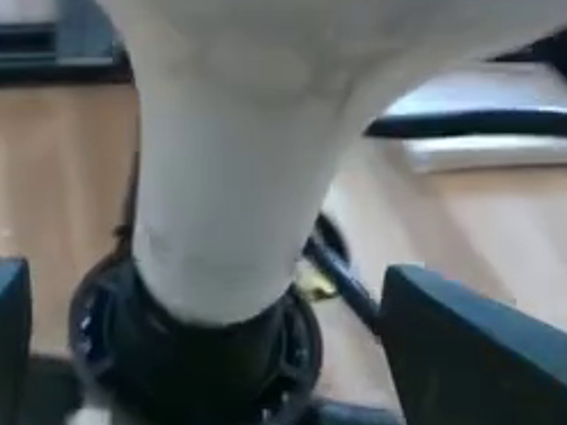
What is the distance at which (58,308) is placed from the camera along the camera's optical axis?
1.351ft

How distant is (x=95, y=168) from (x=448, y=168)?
10.21 inches

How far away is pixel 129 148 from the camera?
21.01 inches

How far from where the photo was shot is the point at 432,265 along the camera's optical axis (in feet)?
1.645

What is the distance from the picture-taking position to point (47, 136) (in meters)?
0.525

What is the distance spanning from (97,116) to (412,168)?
0.236 meters

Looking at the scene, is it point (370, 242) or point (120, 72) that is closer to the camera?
point (370, 242)

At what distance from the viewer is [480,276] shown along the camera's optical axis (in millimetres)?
501

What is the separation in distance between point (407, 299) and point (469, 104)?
0.557 metres

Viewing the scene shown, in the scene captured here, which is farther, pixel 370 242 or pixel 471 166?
pixel 471 166

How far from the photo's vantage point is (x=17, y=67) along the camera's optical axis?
55.8cm

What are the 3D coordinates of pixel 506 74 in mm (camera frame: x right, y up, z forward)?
(186, 120, 686)

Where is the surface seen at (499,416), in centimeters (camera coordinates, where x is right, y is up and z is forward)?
(2.1, -2.1, 8.4)

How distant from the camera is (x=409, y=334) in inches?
4.04

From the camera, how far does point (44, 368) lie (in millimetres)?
268

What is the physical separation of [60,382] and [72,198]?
233mm

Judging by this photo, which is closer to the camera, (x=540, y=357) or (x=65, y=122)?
(x=540, y=357)

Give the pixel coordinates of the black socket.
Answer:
(196, 357)
